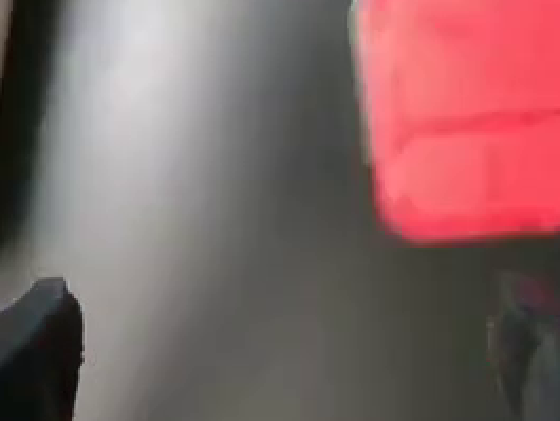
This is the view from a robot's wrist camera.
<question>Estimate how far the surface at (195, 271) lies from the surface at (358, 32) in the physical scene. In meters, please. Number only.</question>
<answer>0.103</answer>
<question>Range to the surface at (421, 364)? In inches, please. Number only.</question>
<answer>10.2</answer>
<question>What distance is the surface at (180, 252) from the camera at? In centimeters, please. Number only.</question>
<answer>25.3</answer>
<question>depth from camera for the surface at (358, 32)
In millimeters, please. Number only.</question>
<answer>229</answer>
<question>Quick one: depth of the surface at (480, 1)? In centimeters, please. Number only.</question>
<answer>15.3</answer>
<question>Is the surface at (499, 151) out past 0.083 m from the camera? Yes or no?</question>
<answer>Yes</answer>
